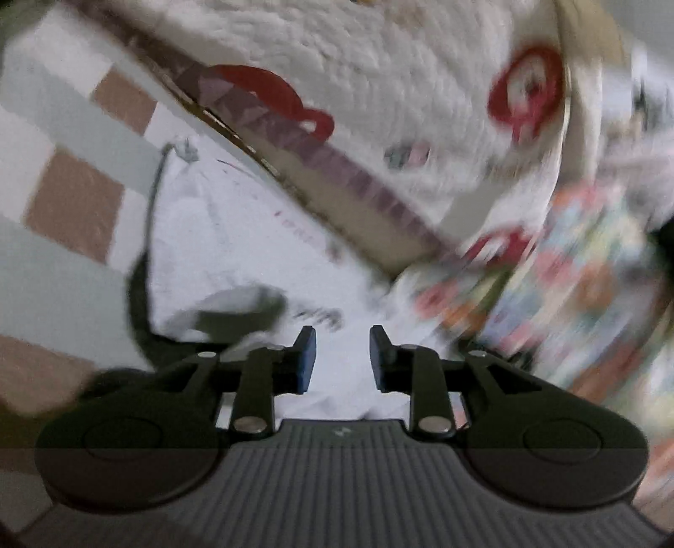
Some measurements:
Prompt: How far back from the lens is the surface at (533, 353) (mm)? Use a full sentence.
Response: From where the picture was taken, the surface at (533, 353) is about 822 mm away.

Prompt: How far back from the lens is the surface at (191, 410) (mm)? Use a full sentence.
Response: From where the picture was taken, the surface at (191, 410) is about 60 mm away.

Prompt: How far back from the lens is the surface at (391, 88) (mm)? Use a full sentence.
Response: From where the picture was taken, the surface at (391, 88) is about 374 mm away.

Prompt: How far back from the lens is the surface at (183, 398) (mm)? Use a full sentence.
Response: From where the picture was taken, the surface at (183, 398) is about 64 mm away.

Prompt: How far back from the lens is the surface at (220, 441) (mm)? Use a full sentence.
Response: From where the picture was taken, the surface at (220, 441) is about 53 mm away.

